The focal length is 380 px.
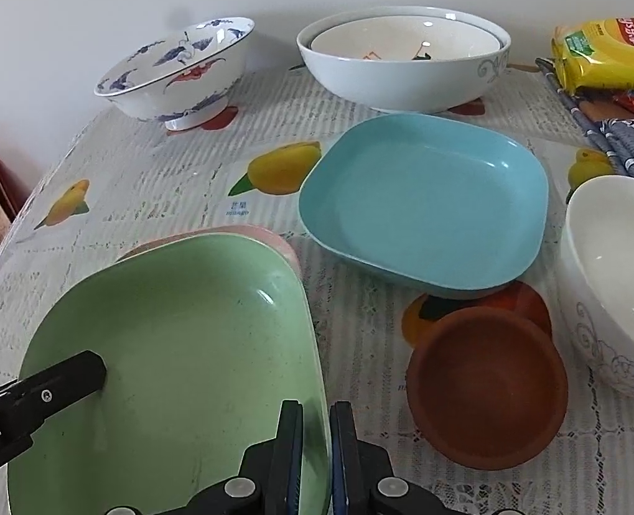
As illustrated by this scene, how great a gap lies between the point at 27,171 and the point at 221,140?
54.7cm

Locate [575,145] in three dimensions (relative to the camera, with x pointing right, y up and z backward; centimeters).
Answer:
(22.6, 10.9, -27.5)

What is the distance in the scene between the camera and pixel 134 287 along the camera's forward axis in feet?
0.553

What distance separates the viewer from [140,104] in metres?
0.316

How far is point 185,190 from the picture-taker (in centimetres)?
30.5

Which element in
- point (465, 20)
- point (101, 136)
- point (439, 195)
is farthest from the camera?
point (101, 136)

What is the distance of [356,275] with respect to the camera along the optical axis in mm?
221

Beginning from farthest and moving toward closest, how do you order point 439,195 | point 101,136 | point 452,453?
point 101,136
point 439,195
point 452,453

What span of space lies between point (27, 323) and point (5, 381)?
2.10 inches

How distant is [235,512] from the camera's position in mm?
63

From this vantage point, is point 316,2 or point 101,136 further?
point 101,136

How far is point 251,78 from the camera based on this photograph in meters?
0.440

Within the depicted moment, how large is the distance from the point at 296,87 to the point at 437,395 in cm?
36.0

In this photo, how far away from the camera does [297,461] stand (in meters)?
0.086

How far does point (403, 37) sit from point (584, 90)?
20.7cm

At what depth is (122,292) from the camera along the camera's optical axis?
168 millimetres

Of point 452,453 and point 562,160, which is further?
point 562,160

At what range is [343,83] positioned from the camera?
29.1 centimetres

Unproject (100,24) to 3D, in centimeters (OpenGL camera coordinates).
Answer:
(-29.6, 34.2, -40.4)

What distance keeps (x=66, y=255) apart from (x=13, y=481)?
0.754 feet

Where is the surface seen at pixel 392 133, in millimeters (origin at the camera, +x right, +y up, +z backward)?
(55, 93, -270)

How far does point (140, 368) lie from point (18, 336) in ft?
0.620
